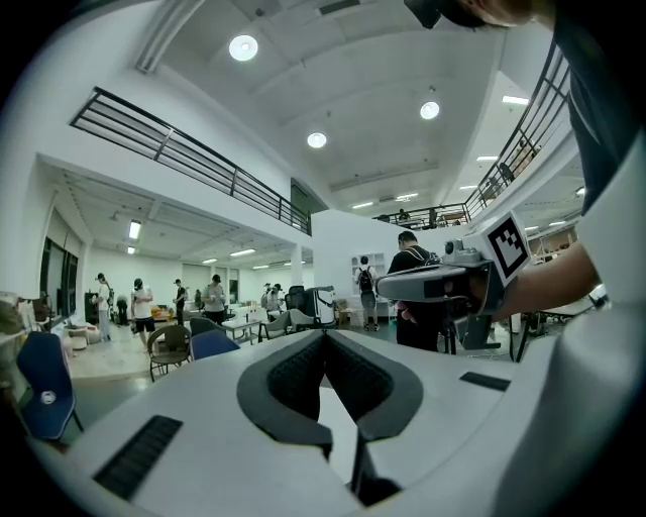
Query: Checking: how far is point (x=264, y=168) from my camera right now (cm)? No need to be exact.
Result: 428 centimetres
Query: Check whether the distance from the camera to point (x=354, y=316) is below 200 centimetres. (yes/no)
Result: No
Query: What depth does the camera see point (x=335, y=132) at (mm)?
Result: 4811 millimetres
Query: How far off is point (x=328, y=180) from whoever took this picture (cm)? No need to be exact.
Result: 770 centimetres
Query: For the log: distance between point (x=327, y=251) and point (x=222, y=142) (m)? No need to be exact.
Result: 4.55 metres
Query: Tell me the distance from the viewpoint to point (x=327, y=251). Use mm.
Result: 5450 millimetres
